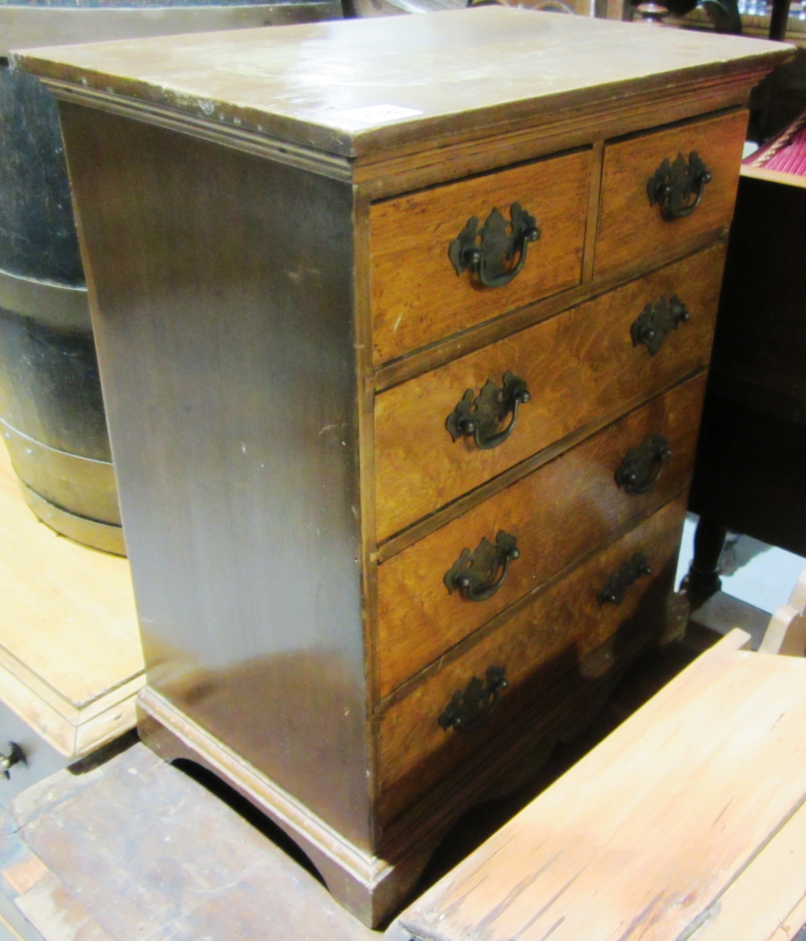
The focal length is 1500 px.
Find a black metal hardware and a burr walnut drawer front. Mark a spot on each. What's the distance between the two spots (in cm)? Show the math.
Black metal hardware: at (494, 247), depth ≈ 116.8 cm
Burr walnut drawer front: at (539, 389), depth ≈ 128.9 cm
Offset in the image plane ≈ 11.3 cm
Depth offset = 128.9 - 116.8 = 12.1 cm
Total distance = √(offset in the image plane² + depth offset²) = √(11.3² + 12.1²) = 16.6 cm
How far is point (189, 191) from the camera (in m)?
1.174
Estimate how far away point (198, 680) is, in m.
1.443
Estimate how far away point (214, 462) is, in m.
1.286
